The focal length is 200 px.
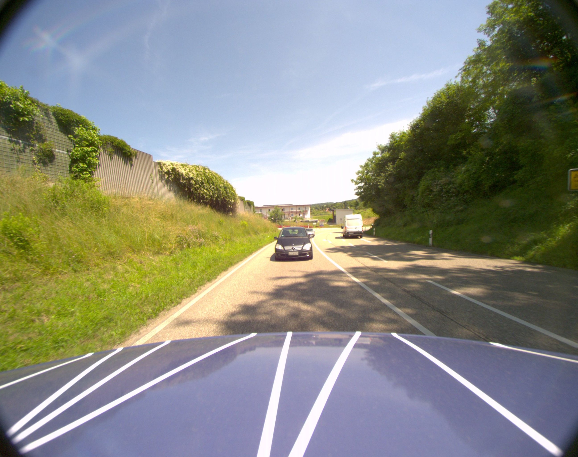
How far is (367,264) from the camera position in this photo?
8.18 meters

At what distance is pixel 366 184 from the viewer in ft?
128

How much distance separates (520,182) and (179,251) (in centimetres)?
1942

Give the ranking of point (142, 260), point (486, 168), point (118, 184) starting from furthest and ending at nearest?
point (486, 168) → point (118, 184) → point (142, 260)

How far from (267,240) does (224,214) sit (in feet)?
17.6

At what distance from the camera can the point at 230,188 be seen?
2162 cm

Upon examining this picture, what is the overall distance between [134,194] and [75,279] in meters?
10.4

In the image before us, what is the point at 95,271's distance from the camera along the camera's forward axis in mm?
5464

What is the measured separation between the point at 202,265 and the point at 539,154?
17.8 metres

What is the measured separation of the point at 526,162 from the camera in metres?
11.0

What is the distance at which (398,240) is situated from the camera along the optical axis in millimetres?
18513

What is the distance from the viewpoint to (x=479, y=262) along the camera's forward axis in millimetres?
7732

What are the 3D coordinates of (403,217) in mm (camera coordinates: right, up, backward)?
(13657, 1607, -24480)

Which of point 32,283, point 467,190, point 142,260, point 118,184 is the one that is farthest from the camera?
point 467,190

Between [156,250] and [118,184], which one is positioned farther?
[118,184]

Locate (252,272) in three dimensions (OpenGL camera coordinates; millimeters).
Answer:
(-1422, -1585, -7747)

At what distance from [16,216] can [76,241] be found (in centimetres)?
159

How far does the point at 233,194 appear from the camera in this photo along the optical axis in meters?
22.4

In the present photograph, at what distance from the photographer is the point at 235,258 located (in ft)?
34.8

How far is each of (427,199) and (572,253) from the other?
13732mm

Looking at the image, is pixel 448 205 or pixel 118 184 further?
pixel 448 205

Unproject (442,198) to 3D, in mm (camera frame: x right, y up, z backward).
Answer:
(13378, 2805, -17767)

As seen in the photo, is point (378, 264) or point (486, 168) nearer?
point (378, 264)
